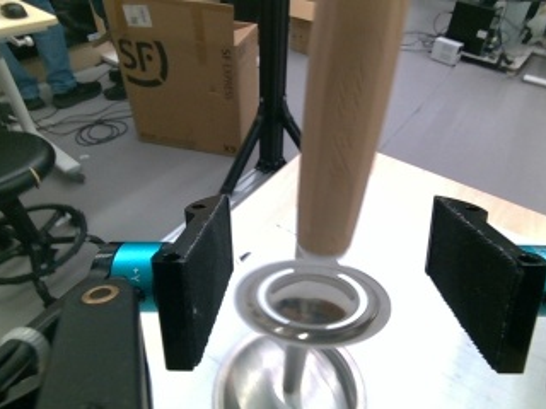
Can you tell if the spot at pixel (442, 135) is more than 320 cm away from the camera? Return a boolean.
false

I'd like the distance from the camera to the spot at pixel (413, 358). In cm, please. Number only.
39

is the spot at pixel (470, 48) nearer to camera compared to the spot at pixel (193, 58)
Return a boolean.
false

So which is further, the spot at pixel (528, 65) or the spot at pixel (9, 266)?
spot at pixel (528, 65)

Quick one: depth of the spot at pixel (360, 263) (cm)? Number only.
49

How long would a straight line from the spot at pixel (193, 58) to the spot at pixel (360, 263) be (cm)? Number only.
127

